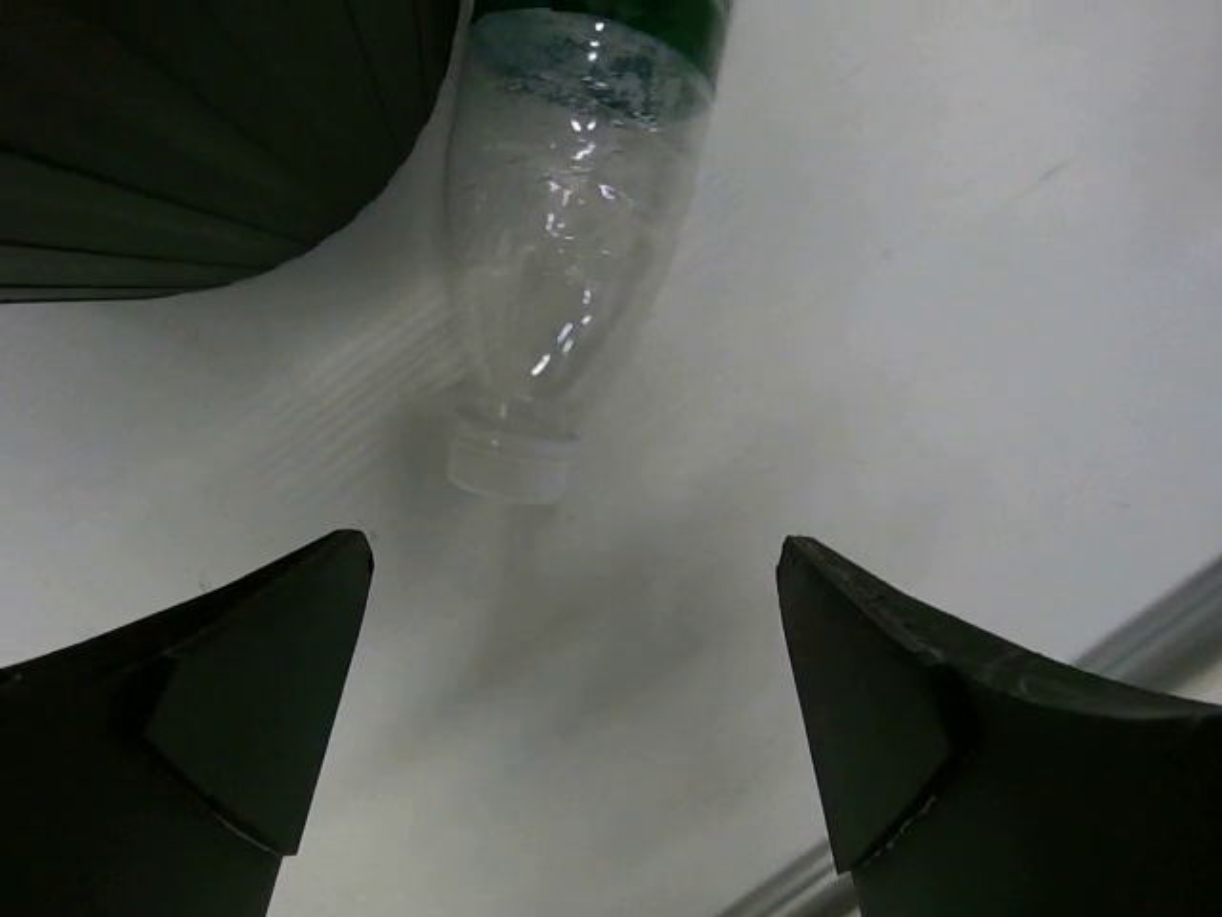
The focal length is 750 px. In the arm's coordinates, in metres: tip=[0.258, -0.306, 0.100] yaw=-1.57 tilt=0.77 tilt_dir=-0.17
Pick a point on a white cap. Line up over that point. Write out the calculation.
White cap: pixel (493, 463)
Where the gripper would land: (548, 506)
Offset right in the image ≈ -0.014 m
Offset up in the image ≈ 0.012 m
Image right, in the arm's axes = (cos(yaw), sin(yaw)) = (cos(-1.57), sin(-1.57)) = (0.001, -1.000)
Image up, in the arm's axes = (-sin(yaw), cos(yaw)) = (1.000, 0.001)
Move = offset right · image right + offset up · image up = -0.014 · (0.001, -1.000) + 0.012 · (1.000, 0.001) = (0.012, 0.014) m
Goal = tip + move = (0.258, -0.306) + (0.012, 0.014) = (0.270, -0.292) m
Distance to move = √(0.012² + 0.014²) = 0.018 m
Lined up before the move (within 0.02 m)? 0.018 < 0.02, so yes
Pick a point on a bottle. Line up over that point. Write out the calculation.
Bottle: pixel (583, 96)
Where the gripper would land: (548, 506)
Offset right in the image ≈ 0.007 m
Offset up in the image ≈ 0.095 m
Image right, in the arm's axes = (cos(yaw), sin(yaw)) = (cos(-1.57), sin(-1.57)) = (0.001, -1.000)
Image up, in the arm's axes = (-sin(yaw), cos(yaw)) = (1.000, 0.001)
Move = offset right · image right + offset up · image up = 0.007 · (0.001, -1.000) + 0.095 · (1.000, 0.001) = (0.095, -0.007) m
Goal = tip + move = (0.258, -0.306) + (0.095, -0.007) = (0.353, -0.313) m
Distance to move = √(0.095² + (-0.007)²) = 0.095 m
Lined up before the move (within 0.02 m)? 0.095 ≥ 0.02, so no
